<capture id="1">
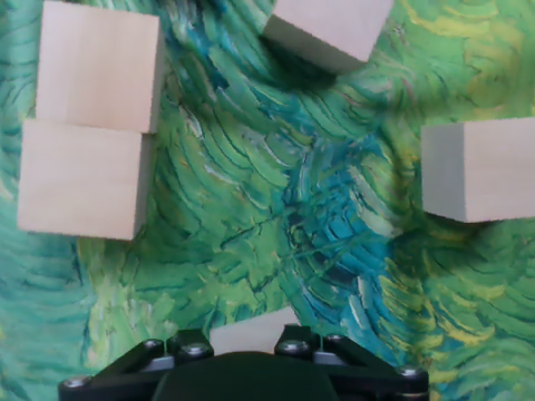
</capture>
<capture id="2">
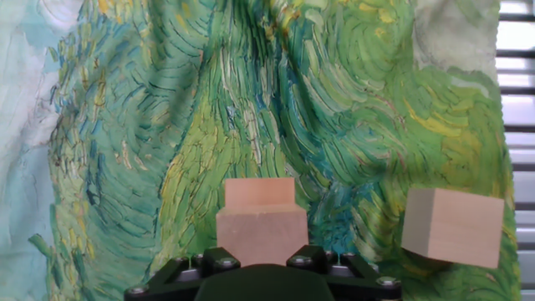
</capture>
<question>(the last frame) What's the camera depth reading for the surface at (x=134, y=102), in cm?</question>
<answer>Approximately 37.0 cm</answer>
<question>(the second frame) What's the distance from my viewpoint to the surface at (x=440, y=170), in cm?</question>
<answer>Approximately 36.6 cm</answer>
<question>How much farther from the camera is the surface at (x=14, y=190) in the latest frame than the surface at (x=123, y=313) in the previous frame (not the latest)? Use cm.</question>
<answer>11.5 cm</answer>
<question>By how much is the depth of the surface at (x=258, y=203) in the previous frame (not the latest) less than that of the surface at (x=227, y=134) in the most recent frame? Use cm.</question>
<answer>12.6 cm</answer>
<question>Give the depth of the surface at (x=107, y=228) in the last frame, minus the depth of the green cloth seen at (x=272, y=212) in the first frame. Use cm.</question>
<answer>11.0 cm</answer>
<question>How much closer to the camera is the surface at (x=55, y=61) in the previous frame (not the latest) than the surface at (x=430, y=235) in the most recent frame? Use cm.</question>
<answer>13.0 cm</answer>
